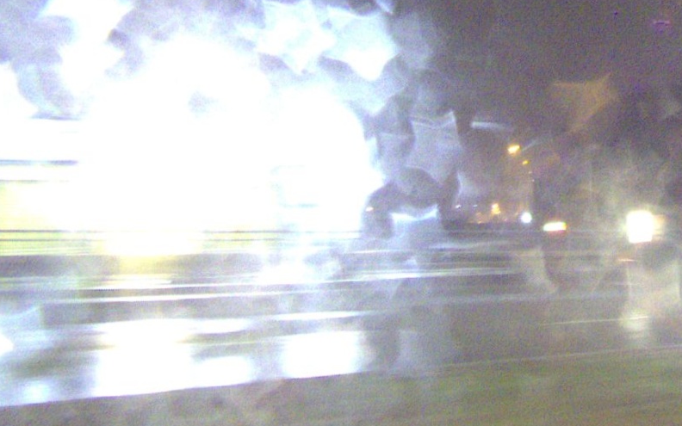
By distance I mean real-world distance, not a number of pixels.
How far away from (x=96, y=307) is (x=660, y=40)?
9430mm

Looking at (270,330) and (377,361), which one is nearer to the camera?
(377,361)

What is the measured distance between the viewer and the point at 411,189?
54.7ft

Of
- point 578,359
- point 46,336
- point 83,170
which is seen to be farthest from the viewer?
point 83,170

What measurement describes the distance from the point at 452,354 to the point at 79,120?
2281cm

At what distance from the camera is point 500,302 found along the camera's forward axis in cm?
1582

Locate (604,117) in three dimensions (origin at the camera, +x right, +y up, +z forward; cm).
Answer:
(1131, 396, 3523)

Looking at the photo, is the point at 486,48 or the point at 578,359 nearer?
the point at 578,359

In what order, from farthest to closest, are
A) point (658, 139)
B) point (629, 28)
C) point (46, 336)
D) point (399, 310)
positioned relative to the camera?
point (658, 139), point (399, 310), point (46, 336), point (629, 28)

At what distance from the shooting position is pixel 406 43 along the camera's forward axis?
15.1 m

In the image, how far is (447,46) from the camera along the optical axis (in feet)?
53.6

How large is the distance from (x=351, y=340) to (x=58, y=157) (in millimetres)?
20344

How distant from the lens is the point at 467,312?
42.3 feet

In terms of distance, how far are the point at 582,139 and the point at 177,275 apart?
79.1ft

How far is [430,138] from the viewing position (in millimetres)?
17818

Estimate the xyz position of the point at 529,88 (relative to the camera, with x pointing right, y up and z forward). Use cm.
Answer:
(376, 240, 1655)

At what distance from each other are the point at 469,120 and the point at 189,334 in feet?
26.7

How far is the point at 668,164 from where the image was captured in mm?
31546

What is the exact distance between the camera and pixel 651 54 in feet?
21.9

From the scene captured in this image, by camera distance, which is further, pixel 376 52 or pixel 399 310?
pixel 376 52

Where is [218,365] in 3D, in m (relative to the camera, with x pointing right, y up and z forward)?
(-1.17, -1.44, 8.63)

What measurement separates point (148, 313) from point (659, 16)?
923 centimetres

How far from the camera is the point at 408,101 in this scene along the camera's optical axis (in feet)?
56.1
